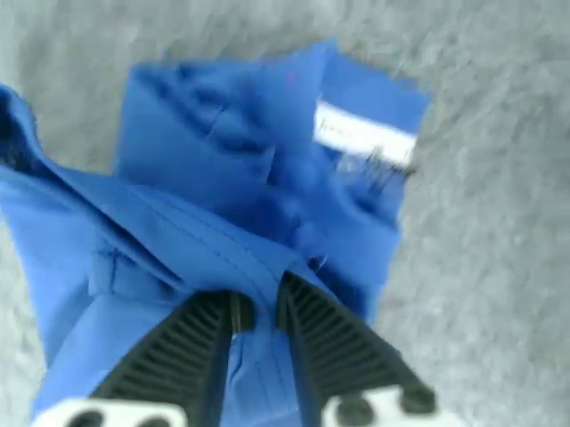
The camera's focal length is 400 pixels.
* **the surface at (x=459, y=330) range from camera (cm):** 17.8
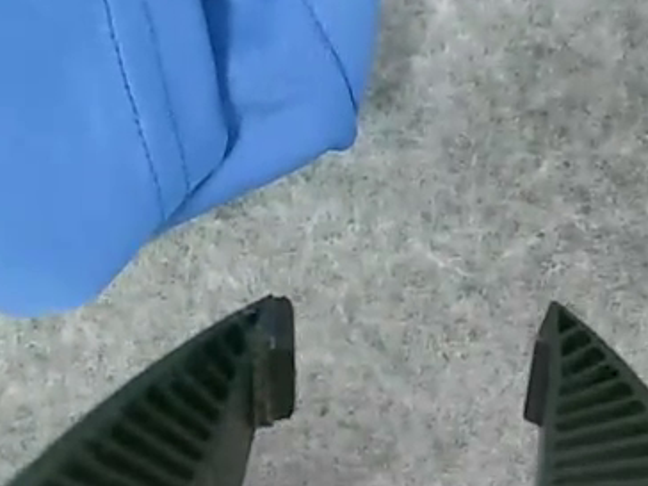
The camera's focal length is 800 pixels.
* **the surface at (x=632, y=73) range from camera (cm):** 20.4
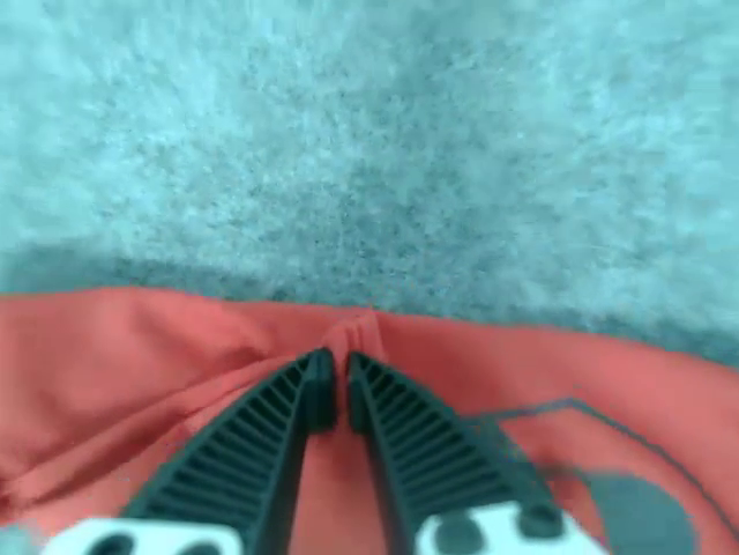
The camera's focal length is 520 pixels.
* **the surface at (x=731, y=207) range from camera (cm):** 16.3
